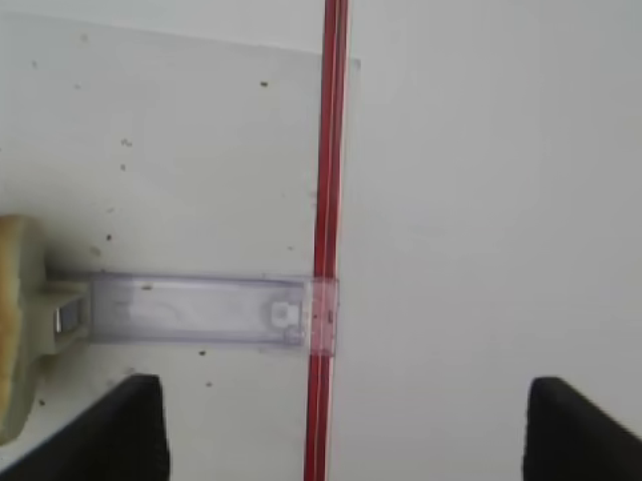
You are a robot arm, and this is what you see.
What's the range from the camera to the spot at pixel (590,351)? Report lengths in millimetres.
320

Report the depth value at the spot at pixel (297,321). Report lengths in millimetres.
315

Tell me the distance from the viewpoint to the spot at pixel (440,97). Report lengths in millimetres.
302

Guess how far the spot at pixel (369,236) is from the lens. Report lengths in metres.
0.310

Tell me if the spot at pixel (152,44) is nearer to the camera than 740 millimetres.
Yes

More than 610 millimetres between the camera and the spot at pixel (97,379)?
No

